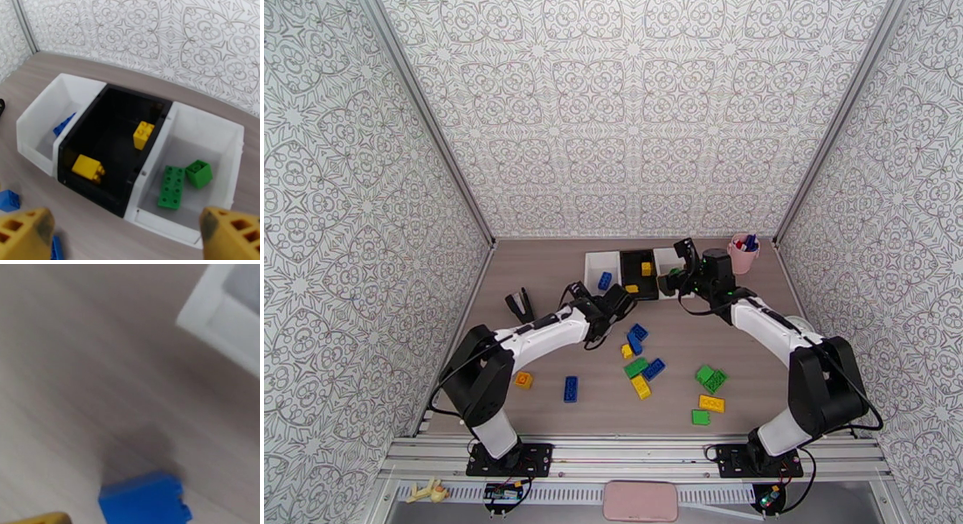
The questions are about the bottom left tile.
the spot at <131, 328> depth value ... 18.5 cm
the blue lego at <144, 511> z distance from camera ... 14.2 cm
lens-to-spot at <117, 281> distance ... 18.8 cm
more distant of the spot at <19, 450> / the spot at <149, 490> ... the spot at <19, 450>
